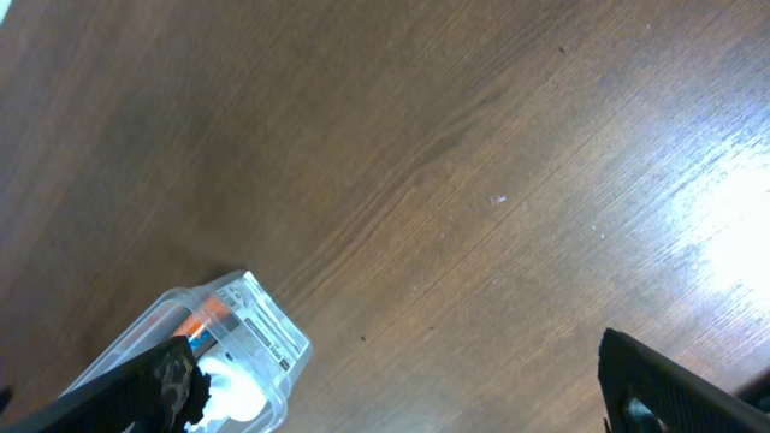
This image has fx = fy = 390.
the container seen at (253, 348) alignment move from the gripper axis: Left: 4.2 in, then down: 6.3 in.
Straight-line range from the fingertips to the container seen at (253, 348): 10.2 in.
